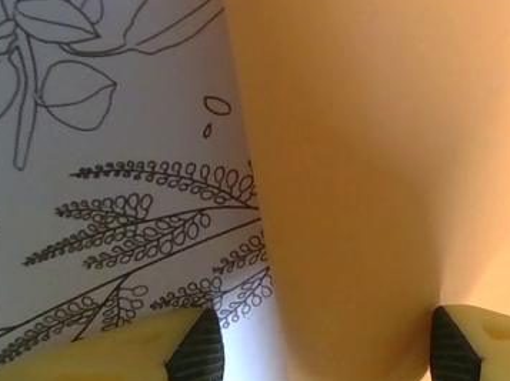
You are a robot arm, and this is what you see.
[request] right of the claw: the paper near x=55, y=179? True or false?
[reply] false
